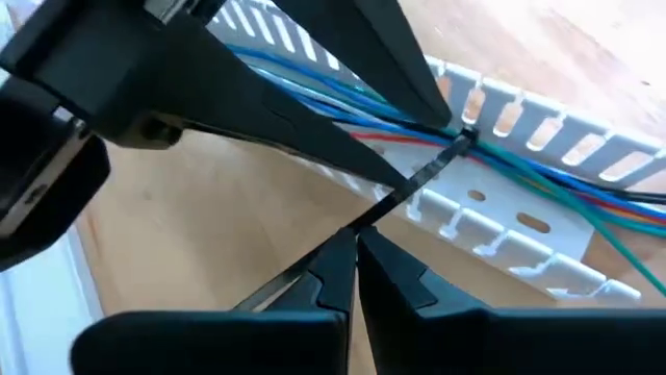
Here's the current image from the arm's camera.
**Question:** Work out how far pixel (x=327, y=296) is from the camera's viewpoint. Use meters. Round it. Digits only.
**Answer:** 0.06

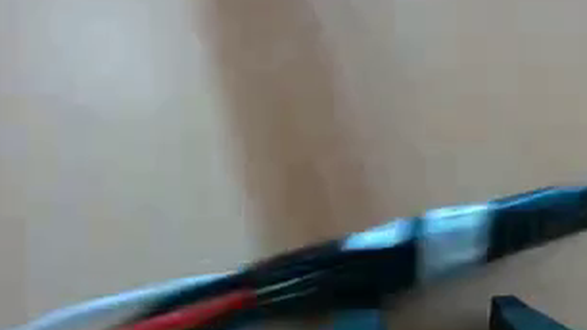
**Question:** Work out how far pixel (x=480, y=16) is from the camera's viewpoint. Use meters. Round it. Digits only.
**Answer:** 0.11

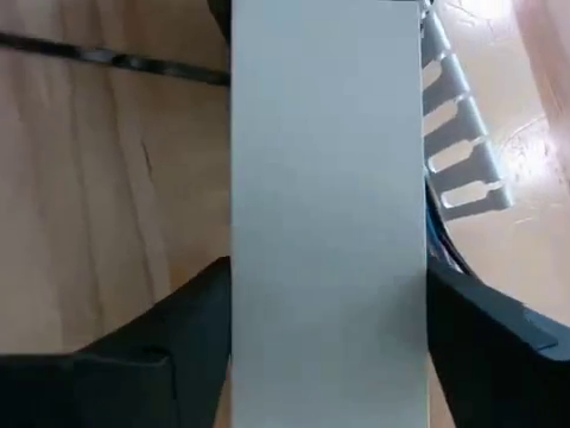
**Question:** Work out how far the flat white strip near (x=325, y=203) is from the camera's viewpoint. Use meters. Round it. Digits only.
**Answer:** 0.09

